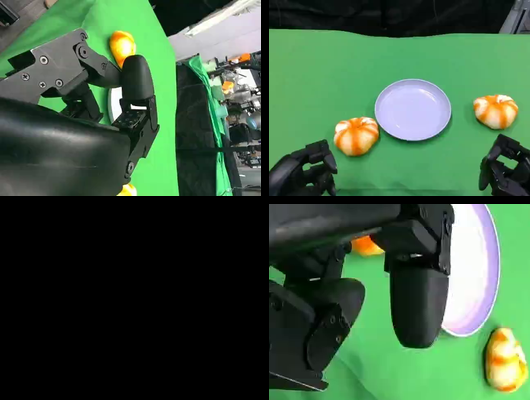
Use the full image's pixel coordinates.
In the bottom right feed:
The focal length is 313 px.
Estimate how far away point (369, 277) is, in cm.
30.8
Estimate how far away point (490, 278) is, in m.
0.47
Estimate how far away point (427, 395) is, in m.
0.38
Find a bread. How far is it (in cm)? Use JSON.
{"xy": [505, 360], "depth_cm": 47.4}
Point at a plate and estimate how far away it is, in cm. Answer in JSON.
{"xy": [474, 263], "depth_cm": 45.5}
